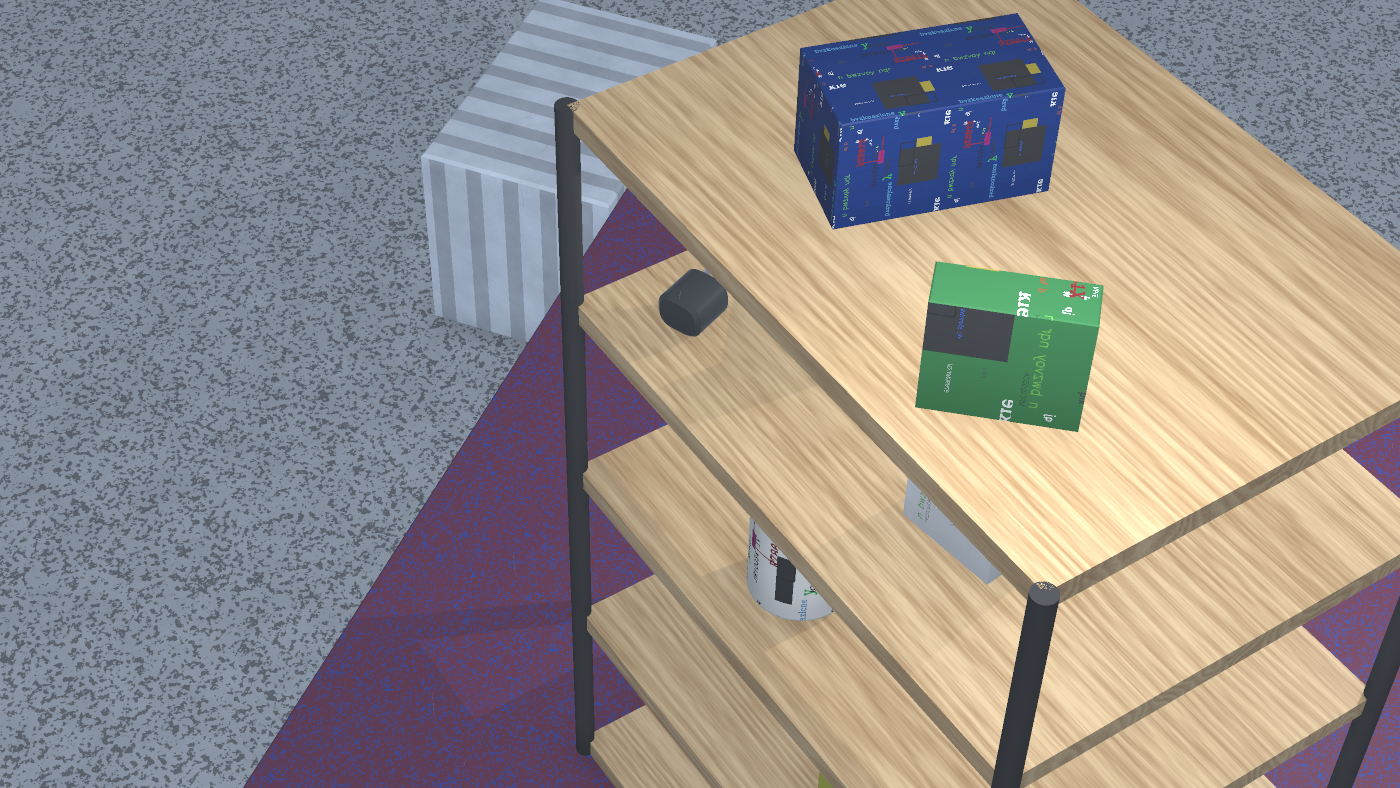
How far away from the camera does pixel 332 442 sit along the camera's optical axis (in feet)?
9.508

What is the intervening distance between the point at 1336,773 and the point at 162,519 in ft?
5.714

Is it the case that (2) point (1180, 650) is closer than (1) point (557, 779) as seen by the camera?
Yes

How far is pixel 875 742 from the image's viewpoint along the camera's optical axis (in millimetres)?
1343

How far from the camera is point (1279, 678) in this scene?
1382mm

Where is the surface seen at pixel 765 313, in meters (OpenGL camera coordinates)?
(0.034, 0.042, -1.166)

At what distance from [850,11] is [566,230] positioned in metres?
0.213

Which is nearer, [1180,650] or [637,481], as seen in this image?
[1180,650]

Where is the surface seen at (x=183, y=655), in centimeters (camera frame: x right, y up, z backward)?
(-60.7, -30.7, -265.5)

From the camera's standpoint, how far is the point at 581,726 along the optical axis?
5.542 feet

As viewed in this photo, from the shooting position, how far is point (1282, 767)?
1720 millimetres

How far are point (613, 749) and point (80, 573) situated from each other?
1.245 metres

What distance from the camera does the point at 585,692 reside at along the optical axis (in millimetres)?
1659

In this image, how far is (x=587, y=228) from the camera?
111.70 inches

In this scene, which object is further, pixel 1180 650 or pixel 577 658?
pixel 577 658

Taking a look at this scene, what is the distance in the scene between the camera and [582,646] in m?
1.619

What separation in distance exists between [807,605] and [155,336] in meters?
1.832

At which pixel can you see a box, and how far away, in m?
[926, 119], 1.169 m
